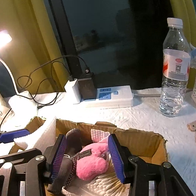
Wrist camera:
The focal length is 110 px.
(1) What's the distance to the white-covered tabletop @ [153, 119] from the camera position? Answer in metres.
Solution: 0.250
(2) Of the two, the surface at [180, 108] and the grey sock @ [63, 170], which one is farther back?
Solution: surface at [180, 108]
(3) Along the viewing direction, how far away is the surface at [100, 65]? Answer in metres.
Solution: 0.729
